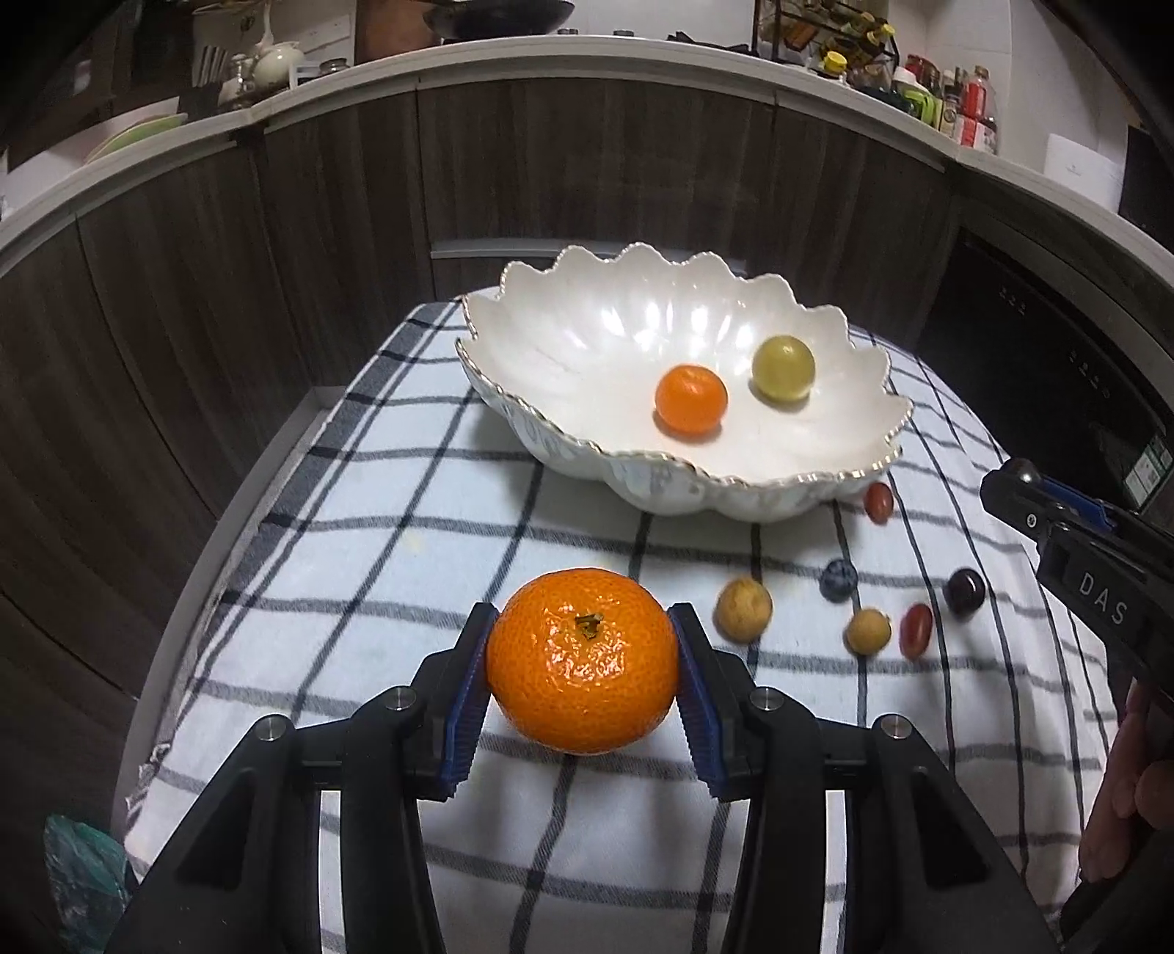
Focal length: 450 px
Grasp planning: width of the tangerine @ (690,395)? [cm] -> Probably around 4.2 centimeters.
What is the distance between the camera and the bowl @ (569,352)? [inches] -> It's about 12.6 inches away.
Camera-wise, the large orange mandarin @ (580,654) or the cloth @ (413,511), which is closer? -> I'd say the large orange mandarin.
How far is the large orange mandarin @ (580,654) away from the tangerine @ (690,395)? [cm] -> They're about 19.6 centimeters apart.
